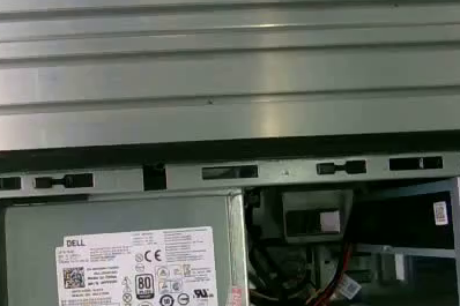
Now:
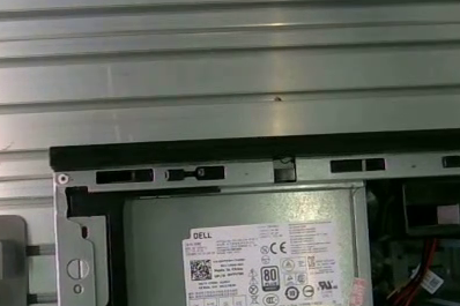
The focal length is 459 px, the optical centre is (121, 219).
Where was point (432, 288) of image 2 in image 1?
[350, 293]
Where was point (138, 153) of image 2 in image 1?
[4, 160]
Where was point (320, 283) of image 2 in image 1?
[196, 291]
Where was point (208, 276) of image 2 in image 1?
[81, 284]
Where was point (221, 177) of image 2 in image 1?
[89, 184]
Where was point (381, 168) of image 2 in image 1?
[255, 175]
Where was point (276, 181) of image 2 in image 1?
[147, 189]
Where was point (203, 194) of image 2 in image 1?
[76, 202]
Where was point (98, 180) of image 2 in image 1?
out of view
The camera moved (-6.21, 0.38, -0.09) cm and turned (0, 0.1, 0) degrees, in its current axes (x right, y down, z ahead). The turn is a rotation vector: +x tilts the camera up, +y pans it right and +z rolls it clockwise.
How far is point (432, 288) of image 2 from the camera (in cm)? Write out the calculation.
Same point in image 1: (350, 293)
Lens distortion: too large to triangulate
Depth ≈ 33.0 cm
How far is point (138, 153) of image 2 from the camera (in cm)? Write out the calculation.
Same point in image 1: (4, 160)
Lens distortion: small
Without the rotation = (4, 160) rotated by (0, -0.1, 0) degrees = (3, 160)
Disparity in x = 3 - 138 = -135 px
Pixels from centre = 3 - 121 = -118 px
Depth = (focal length · move right - pixels from centre · move ahead) / disparity = (459 · (-6.21) - (-118) · (-0.09)) / (-135) = (-2850.39 - 10.62) / (-135) = -2861.01 / (-135) = 21.2 cm
